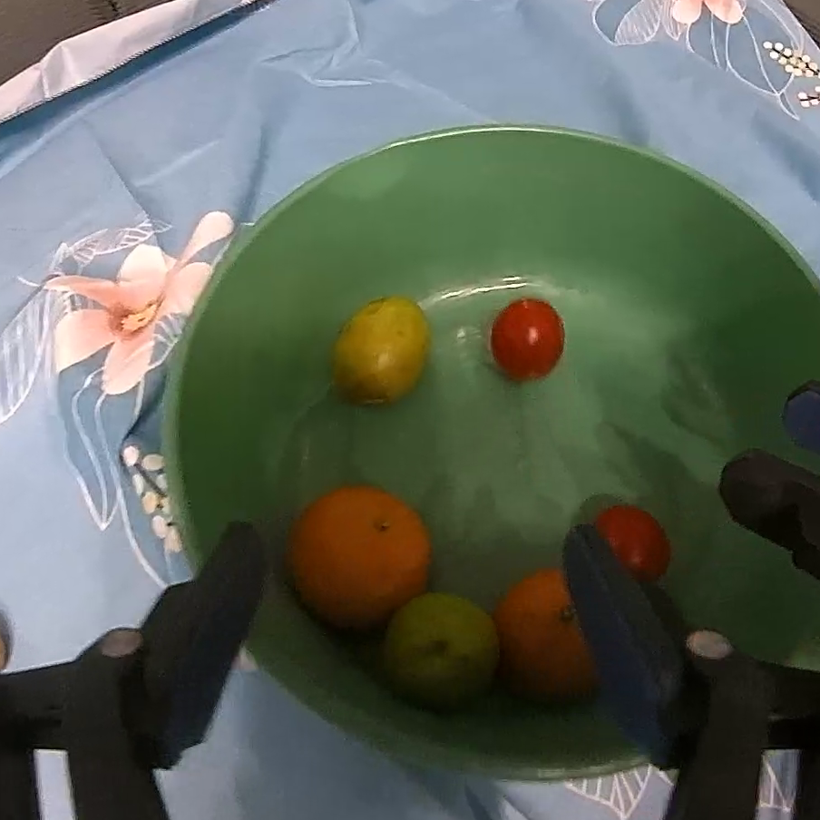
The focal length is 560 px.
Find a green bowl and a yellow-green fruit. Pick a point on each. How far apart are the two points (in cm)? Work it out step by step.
Green bowl: pixel (512, 135), depth ~ 19.0 cm
Yellow-green fruit: pixel (380, 350), depth ~ 20.1 cm
Difference in the image plane ~ 9.4 cm
Depth difference = 20.1 - 19.0 = 1.1 cm
Distance = sqrt(difference in the image plane**2 + depth difference**2) = sqrt(9.4**2 + 1.1**2) = 9.5 cm
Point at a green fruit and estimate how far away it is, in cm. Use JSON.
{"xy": [441, 649], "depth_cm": 13.3}
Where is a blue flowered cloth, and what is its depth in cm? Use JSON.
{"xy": [13, 208], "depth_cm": 31.1}
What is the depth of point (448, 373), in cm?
22.3
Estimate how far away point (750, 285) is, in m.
0.172
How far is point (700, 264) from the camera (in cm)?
18.9
